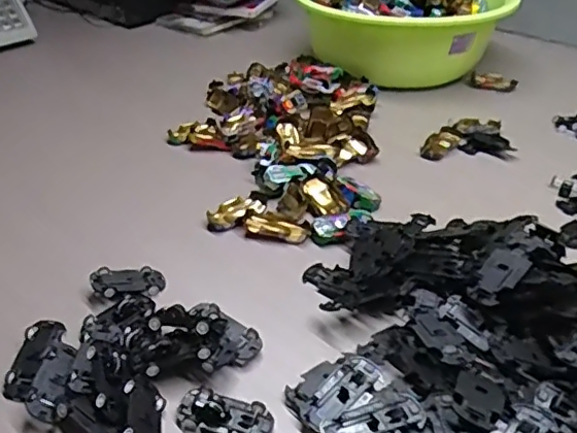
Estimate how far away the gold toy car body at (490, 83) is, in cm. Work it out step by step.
Endpoints: (468, 78), (517, 85)
True size ~ 7.4 cm
Size in the image = sqrt((517 - 468)**2 + (85 - 78)**2) = 49 px
Focal length ~ 600 px
Distance from the camera = focal length * true size / size in the image = 600 * 7.4 / 49 = 90.6 cm
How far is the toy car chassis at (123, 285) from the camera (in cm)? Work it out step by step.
Endpoints: (89, 283), (166, 282)
True size ~ 6.7 cm
Size in the image = sqrt((166 - 89)**2 + (283 - 282)**2) = 77 px
Distance from the camera = focal length * true size / size in the image = 600 * 6.7 / 77 = 52.2 cm
